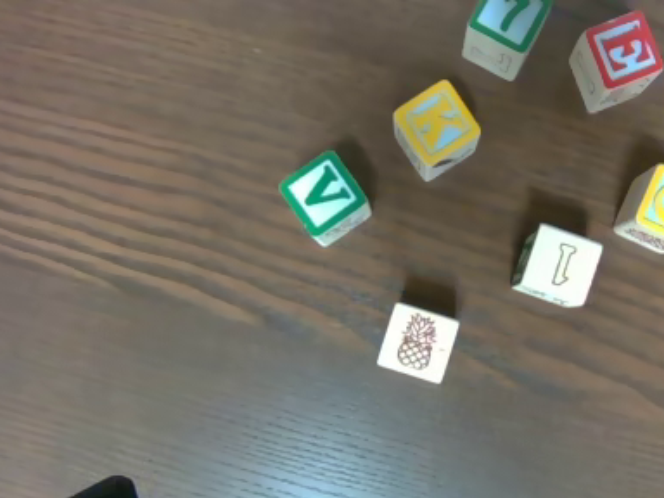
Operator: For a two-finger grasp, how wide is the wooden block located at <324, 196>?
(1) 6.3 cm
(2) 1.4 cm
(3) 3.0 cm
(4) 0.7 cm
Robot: 3
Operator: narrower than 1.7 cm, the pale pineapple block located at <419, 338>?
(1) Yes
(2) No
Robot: 2
